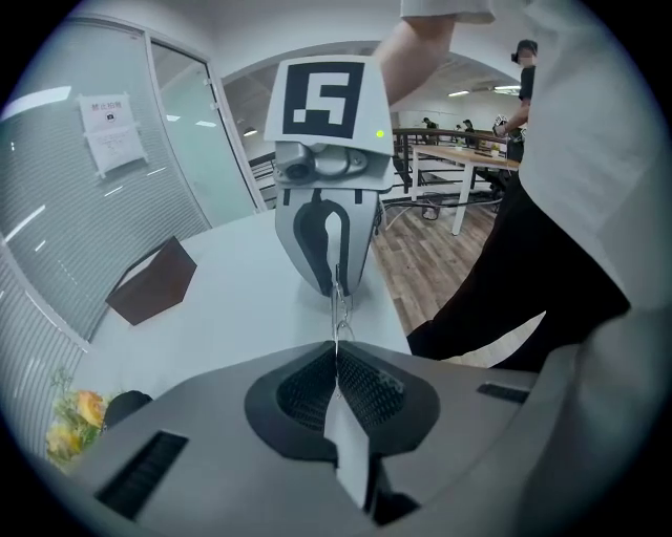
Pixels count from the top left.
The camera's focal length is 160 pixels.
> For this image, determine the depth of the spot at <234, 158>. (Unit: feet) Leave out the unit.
4.9
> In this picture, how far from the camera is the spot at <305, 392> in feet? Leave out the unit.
0.2
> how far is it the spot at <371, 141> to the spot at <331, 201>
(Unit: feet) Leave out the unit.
0.2
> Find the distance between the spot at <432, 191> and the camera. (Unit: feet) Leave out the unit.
6.1
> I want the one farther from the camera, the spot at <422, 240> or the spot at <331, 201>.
spot at <422, 240>
